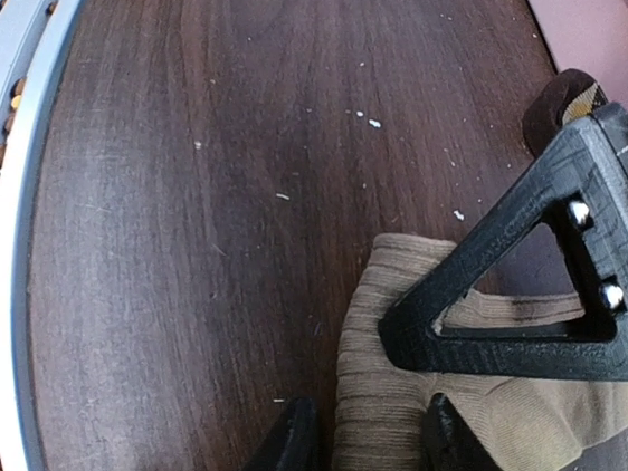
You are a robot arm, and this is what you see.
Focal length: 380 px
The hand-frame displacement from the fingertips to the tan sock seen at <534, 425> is 0.065 metres to the right, 0.039 metres down and 0.014 metres forward.
